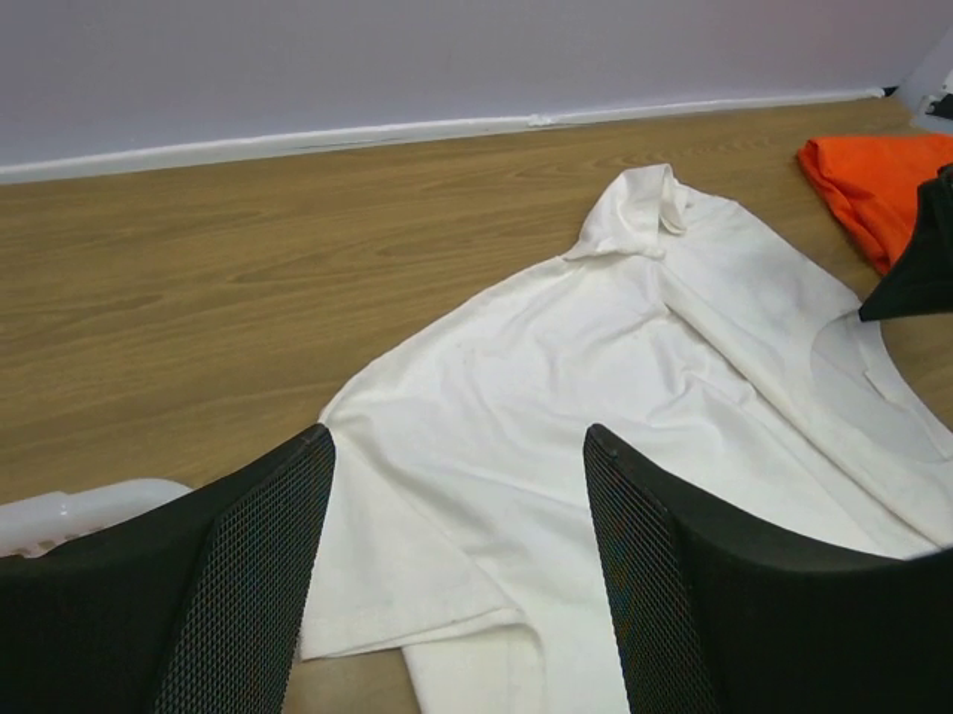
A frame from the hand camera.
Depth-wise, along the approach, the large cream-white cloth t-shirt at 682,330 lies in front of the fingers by 267 mm.
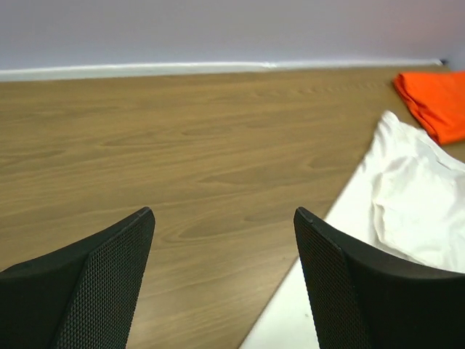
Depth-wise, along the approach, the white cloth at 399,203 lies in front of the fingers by 193 mm.
